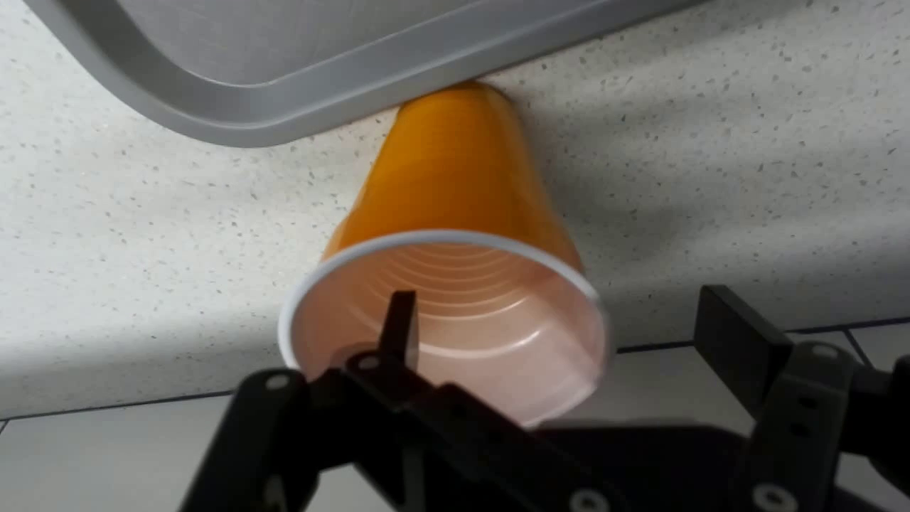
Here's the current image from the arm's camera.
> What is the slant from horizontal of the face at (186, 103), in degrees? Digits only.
48
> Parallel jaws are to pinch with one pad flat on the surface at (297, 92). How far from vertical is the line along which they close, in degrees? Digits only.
53
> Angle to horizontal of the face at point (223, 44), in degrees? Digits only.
0
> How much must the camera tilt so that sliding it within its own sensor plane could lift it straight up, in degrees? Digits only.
46
